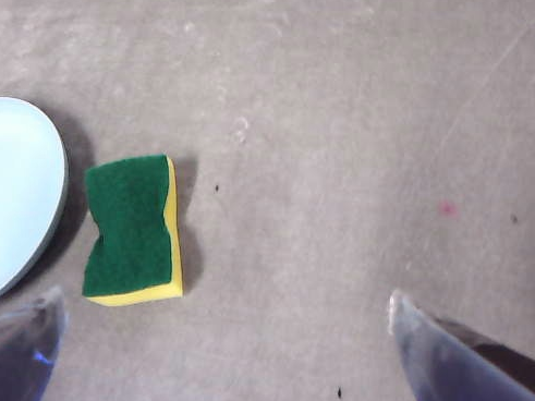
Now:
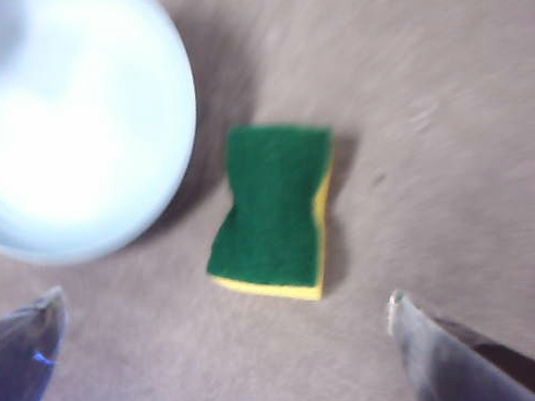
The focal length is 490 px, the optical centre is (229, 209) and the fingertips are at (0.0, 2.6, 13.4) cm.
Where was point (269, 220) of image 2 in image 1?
[128, 237]
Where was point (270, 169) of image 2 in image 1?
[123, 195]
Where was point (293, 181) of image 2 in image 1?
[143, 201]
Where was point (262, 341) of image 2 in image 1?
[143, 343]
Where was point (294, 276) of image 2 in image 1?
[152, 277]
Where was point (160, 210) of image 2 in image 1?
[43, 249]
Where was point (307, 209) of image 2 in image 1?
[157, 221]
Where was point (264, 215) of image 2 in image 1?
[123, 234]
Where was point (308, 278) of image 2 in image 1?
[164, 276]
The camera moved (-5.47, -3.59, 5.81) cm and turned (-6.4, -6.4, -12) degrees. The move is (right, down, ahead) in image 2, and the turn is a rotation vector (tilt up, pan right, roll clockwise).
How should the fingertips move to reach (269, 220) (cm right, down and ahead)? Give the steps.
Match in image 1: (128, 237)
Lens distortion: small
Corrected for the turn = (128, 237) rotated by (6.4, 6.4, 12) degrees = (186, 167)
Shift in x = 186 - 269 = -83 px
Pixels from centre = 186 - 229 = -43 px
Depth = (focal length * move right - pixels from centre * move ahead) / shift = (490 * (-5.47) - (-43) * 5.81) / (-83) = (-2680.3 - (-249.83)) / (-83) = -2430.47 / (-83) = 29.3 cm
Right of the camera = (x - centre x) * depth / focal length = (269 - 229) * 29.3 / 490 = 2.4 cm
Down from the camera = (y - centre y) * depth / focal length = (220 - 209) * 29.3 / 490 = 0.7 cm
From the fingertips = (right, down, depth) - fingertips = (2.4, 0.7, 29.3) - (0.0, 2.6, 13.4) = (2.4, -1.9, 15.9) cm
Is that point where the fingertips would close? no
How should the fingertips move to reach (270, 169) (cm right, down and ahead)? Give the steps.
Match in image 1: (123, 195)
Lens distortion: small
Corrected for the turn = (123, 195) rotated by (6.4, 6.4, 12) degrees = (189, 125)
Shift in x = 189 - 270 = -81 px
Pixels from centre = 189 - 229 = -40 px
Depth = (focal length * move right - pixels from centre * move ahead) / shift = (490 * (-5.47) - (-40) * 5.81) / (-81) = (-2680.3 - (-232.4)) / (-81) = -2447.9 / (-81) = 30.2 cm
Right of the camera = (x - centre x) * depth / focal length = (270 - 229) * 30.2 / 490 = 2.5 cm
Down from the camera = (y - centre y) * depth / focal length = (169 - 209) * 30.2 / 490 = -2.5 cm
From the fingertips = (right, down, depth) - fingertips = (2.5, -2.5, 30.2) - (0.0, 2.6, 13.4) = (2.5, -5.1, 16.8) cm
Is that point where the fingertips would close? no
